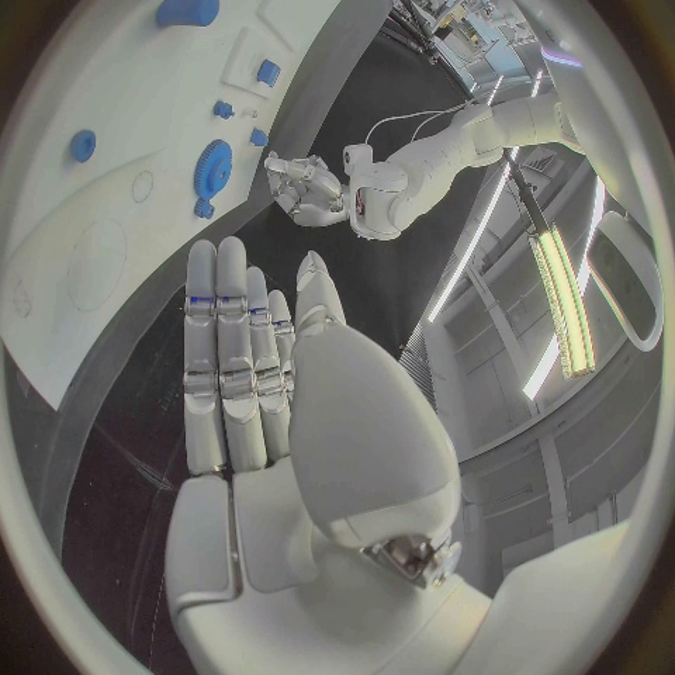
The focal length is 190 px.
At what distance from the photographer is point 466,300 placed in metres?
2.690

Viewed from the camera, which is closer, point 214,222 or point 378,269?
point 214,222

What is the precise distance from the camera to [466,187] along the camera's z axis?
1017mm

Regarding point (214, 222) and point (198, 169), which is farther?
point (214, 222)

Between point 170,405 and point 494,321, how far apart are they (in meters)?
3.017

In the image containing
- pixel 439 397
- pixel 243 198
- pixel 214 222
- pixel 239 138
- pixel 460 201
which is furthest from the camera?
pixel 439 397

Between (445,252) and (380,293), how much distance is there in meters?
0.560

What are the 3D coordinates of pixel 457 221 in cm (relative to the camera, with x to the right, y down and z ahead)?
(93.2, -67.9, 110.8)

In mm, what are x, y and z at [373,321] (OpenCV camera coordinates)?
(308, -90, 1340)

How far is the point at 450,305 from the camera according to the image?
2854 mm

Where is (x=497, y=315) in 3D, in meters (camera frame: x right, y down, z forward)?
(2.136, -0.218, 1.871)

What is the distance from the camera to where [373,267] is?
1.192 metres

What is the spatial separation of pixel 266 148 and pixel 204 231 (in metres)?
0.175

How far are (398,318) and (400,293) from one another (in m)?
0.159

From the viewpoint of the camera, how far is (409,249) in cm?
116.0

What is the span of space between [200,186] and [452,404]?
2566 millimetres

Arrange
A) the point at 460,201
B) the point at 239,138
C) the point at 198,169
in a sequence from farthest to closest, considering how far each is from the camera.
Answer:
the point at 460,201 → the point at 239,138 → the point at 198,169

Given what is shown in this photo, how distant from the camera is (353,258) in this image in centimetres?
115.8

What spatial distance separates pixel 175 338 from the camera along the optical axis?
0.611 meters

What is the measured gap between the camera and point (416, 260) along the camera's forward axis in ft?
3.913

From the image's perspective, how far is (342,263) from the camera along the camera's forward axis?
1162 millimetres

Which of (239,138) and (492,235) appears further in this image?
(492,235)

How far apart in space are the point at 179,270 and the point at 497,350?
3165 mm
